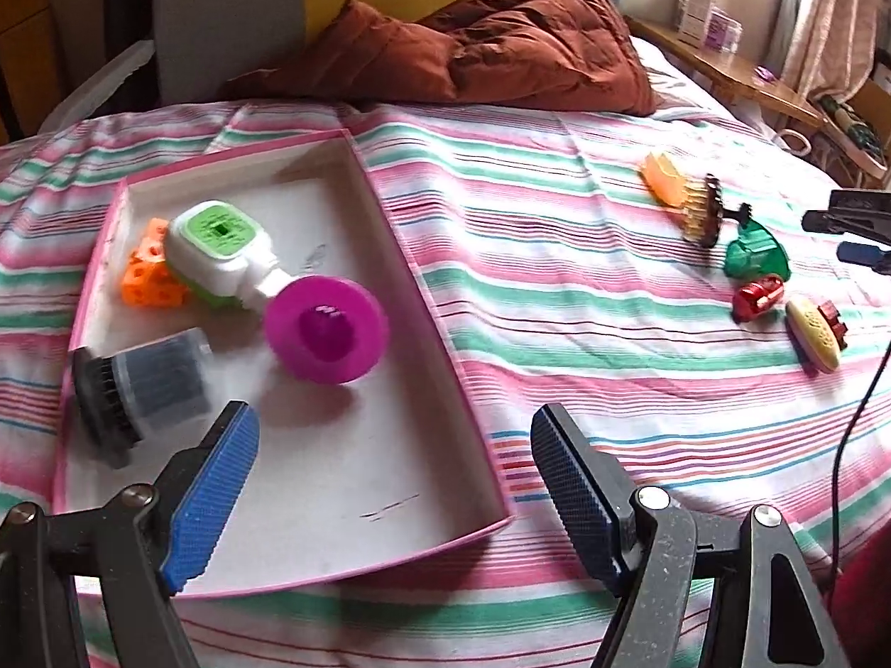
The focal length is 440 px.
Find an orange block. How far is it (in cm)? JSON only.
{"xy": [146, 284], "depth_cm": 22.4}
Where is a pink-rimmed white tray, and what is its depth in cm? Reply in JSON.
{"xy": [370, 473], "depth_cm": 17.9}
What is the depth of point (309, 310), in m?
0.196
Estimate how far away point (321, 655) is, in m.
0.126
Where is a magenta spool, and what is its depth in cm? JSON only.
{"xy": [327, 329], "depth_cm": 20.1}
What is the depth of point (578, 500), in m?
0.080
